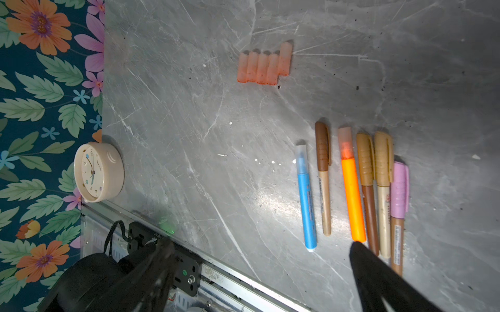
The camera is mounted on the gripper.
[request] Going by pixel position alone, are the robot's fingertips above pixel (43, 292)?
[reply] Yes.
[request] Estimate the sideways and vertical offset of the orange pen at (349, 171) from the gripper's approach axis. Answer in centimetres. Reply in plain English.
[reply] The in-plane displacement from the gripper axis to the orange pen at (349, 171) amounts to 10.7 cm right and 2.4 cm down.
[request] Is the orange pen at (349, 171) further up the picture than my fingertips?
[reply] Yes.
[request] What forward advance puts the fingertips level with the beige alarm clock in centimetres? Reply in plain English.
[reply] In the gripper's forward direction, the gap from the tips to the beige alarm clock measures 25.1 cm.
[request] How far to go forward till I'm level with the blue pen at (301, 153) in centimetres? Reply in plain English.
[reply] For the fingertips to be even with the blue pen at (301, 153), the arm must advance 14.3 cm.
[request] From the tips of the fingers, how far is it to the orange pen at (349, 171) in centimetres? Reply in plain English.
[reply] Measured from the fingertips, the orange pen at (349, 171) is 15.8 cm away.
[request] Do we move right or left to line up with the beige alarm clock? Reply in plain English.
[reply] For alignment with the beige alarm clock, the direction of travel is left.
